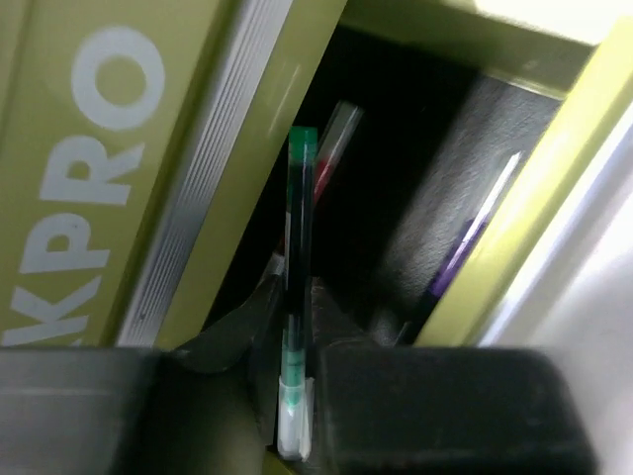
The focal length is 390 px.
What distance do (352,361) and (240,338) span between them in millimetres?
56

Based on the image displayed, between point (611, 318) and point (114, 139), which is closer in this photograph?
point (114, 139)

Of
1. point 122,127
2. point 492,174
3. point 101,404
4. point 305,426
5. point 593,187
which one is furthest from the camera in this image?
point 492,174

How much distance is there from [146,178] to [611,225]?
0.177m

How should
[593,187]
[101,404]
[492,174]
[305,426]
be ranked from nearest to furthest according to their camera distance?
[101,404] < [593,187] < [305,426] < [492,174]

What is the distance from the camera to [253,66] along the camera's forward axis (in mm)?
90

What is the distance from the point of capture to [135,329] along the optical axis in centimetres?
10.4

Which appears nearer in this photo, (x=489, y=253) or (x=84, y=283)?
(x=84, y=283)

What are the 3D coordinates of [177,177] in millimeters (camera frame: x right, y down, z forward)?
(-30, -15, 89)

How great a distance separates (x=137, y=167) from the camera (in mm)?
79

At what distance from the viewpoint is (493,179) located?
0.180 metres

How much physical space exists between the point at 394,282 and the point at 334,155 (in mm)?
70

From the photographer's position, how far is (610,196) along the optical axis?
0.158m

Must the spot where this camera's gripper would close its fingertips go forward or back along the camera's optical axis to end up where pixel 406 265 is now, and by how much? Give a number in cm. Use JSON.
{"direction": "forward", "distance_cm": 4.0}

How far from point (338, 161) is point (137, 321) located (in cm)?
12.8

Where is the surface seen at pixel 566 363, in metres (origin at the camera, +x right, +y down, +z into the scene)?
(0.112, 0.053, 0.168)

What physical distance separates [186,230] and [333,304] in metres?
0.046

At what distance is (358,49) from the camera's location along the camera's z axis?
188 mm

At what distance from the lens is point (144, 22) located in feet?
0.216

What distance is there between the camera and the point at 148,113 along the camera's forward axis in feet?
0.245

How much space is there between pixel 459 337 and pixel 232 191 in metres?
0.087

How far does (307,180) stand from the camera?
5.50 inches

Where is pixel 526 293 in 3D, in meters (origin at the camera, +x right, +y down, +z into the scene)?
(0.064, 0.015, 0.113)

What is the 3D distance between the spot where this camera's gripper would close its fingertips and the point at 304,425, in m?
0.059

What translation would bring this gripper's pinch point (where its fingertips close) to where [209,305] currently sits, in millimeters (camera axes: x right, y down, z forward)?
(-36, 10, 10)

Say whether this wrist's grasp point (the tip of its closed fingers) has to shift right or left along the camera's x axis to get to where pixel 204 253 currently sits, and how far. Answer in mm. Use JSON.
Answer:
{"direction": "left", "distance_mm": 32}

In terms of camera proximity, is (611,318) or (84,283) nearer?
(84,283)
